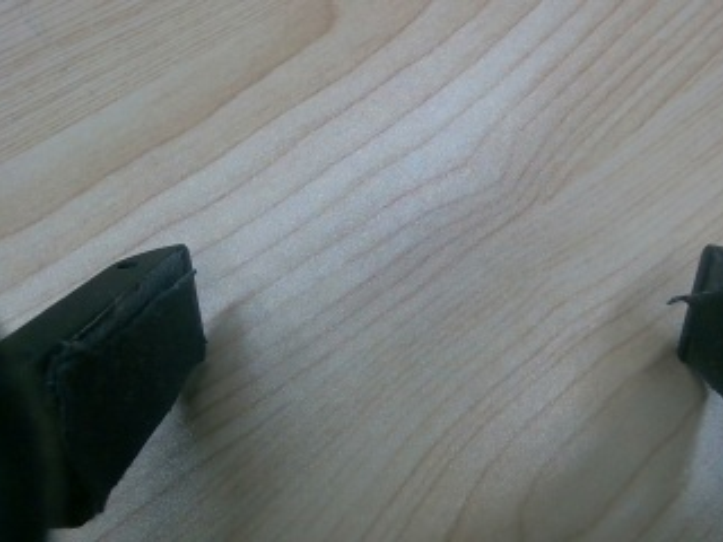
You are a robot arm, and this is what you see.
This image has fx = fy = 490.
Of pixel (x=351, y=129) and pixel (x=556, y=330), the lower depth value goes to pixel (x=556, y=330).
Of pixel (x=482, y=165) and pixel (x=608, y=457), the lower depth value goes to pixel (x=608, y=457).
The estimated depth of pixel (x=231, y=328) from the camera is 10.0 cm.
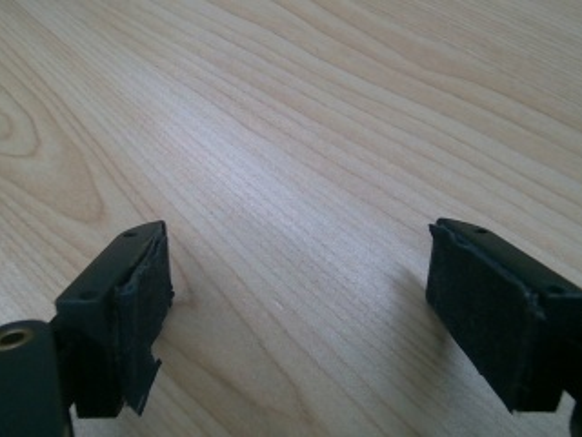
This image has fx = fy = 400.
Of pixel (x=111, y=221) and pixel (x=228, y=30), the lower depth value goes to pixel (x=111, y=221).
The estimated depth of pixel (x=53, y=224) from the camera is 11.2 cm.
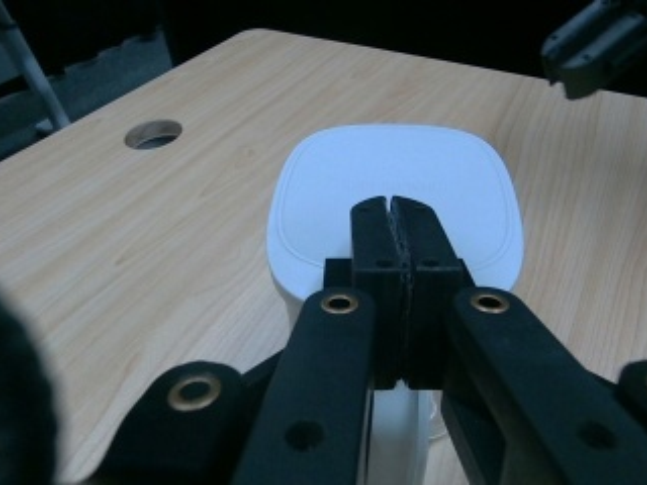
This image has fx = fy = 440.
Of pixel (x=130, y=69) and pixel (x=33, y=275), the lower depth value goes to pixel (x=33, y=275).
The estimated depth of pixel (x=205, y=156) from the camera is 37.2 cm.
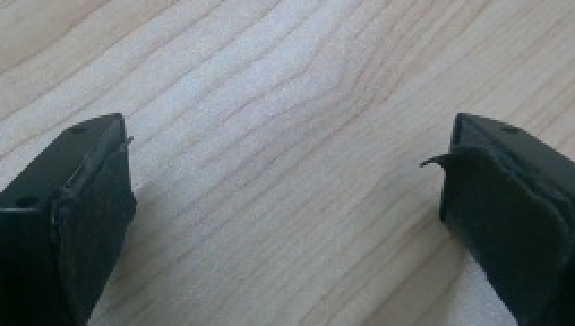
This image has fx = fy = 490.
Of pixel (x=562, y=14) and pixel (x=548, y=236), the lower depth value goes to pixel (x=548, y=236).
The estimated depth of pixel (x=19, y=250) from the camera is 6.3 cm.
